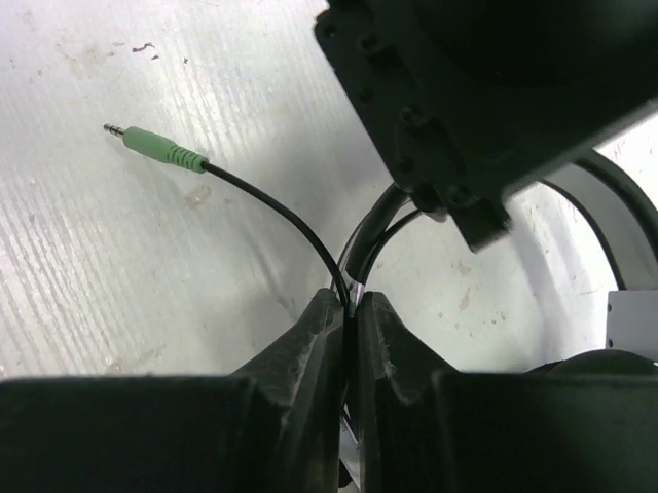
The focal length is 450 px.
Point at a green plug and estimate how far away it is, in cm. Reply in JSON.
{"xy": [143, 141], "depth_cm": 17.3}
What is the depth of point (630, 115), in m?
0.078
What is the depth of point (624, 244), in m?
0.183
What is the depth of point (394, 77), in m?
0.099
